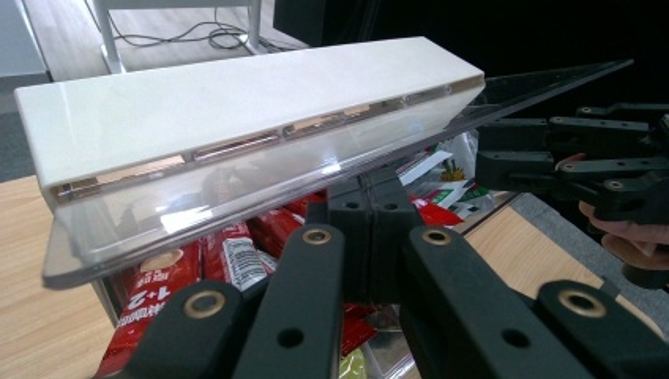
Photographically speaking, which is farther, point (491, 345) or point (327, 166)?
point (327, 166)

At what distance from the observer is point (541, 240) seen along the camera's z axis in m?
0.523

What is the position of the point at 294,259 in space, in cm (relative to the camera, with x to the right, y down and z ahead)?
(-0.8, 1.4, 6.9)

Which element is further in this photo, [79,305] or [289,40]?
[289,40]

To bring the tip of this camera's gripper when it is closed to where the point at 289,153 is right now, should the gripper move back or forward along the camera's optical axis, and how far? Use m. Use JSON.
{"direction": "forward", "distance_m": 0.021}

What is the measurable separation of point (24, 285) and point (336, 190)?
1.244ft

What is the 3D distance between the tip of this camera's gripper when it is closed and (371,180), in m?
0.007

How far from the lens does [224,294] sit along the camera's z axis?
6.2 centimetres

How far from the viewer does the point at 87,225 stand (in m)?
0.086

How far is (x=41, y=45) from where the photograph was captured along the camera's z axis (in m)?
1.616

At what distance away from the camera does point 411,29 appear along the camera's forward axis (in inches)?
50.99

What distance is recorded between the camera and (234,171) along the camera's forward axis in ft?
0.375

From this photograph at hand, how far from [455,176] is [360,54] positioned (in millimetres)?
104

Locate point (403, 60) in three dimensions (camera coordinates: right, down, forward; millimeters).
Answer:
(48, -91, 240)

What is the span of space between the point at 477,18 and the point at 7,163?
1.594 metres

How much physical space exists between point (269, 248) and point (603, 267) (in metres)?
1.846

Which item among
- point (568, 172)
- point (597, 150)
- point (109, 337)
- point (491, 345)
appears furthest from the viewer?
point (109, 337)

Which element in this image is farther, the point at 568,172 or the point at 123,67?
the point at 123,67

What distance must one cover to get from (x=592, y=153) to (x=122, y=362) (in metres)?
0.260

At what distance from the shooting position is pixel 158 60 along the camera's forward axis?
175.3 centimetres

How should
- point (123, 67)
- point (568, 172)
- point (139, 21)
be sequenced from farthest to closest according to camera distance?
point (139, 21)
point (123, 67)
point (568, 172)

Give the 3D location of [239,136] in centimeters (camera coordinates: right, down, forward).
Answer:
(-4.1, -2.3, 14.8)

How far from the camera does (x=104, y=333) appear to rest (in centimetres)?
30.7

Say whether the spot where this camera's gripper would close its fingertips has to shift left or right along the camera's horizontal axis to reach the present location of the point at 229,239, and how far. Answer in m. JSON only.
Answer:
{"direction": "left", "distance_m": 0.046}

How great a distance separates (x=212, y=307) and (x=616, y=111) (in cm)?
26.4

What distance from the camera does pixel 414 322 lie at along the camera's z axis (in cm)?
7.6

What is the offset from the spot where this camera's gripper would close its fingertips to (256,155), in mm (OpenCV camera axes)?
(-35, -9, 26)
